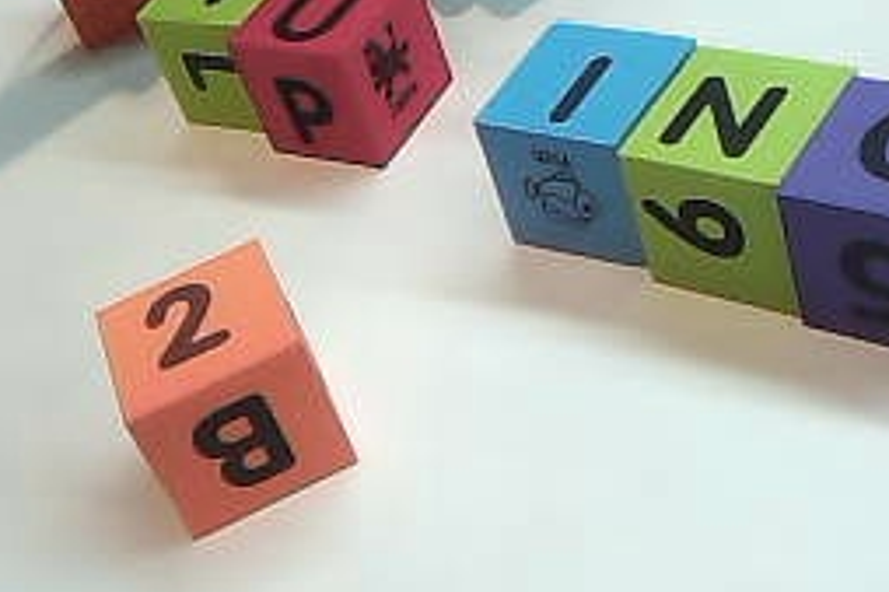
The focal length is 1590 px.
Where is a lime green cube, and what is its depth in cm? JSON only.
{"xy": [708, 155], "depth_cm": 42.4}
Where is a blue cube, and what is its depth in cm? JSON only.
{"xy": [561, 117], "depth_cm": 45.4}
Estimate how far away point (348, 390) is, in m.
0.468
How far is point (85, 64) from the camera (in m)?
0.659
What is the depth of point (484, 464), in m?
0.431
